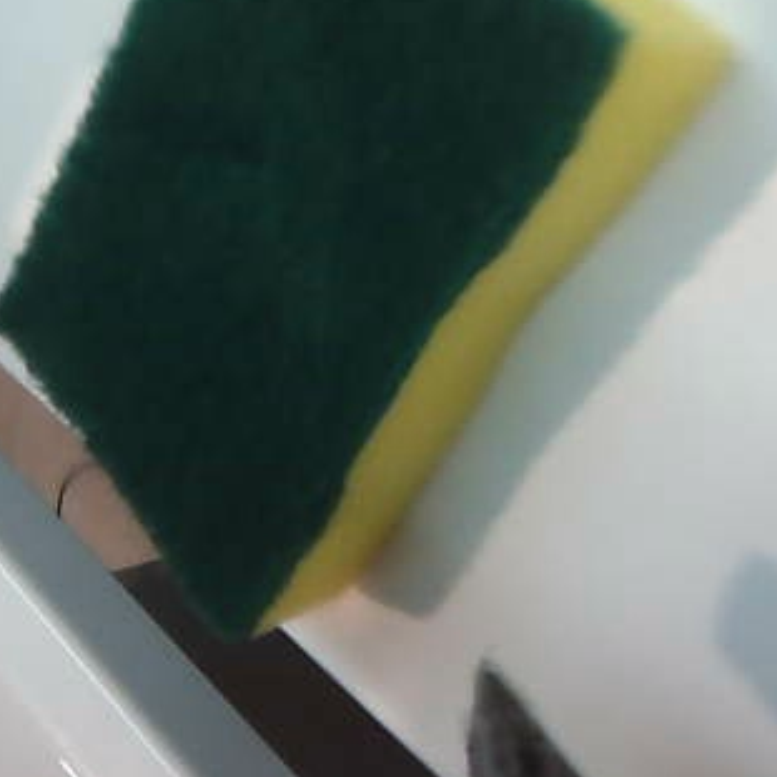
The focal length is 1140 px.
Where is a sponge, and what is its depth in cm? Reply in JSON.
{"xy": [389, 91], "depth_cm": 13.2}
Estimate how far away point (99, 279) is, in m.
0.17
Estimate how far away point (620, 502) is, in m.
0.15
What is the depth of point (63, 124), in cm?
22.3
